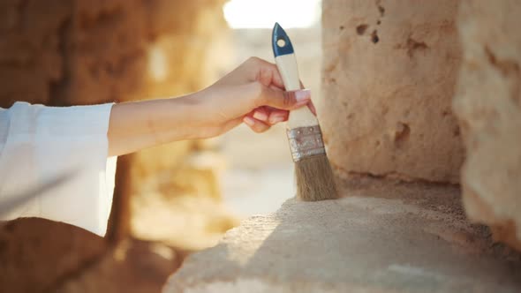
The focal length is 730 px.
(1) Tell me the distance from the viewpoint to the point at (x=403, y=178). Report lengths in millimeters. Answer in JSON.
Solution: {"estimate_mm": 860}
(2) Any idea how far the brush bristle seen at (x=314, y=179) is from the blue and white brush handle seen at (x=290, y=77) in millimeters? Answer in JSON.
Solution: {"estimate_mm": 123}
(3) The paintbrush seen at (x=304, y=131) — depth in millimeters? Answer in JSON.
Solution: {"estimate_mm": 815}
(4) Give me the depth of the brush bristle seen at (x=314, y=179). Report lengths in millimeters. Answer in JSON.
Solution: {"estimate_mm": 795}
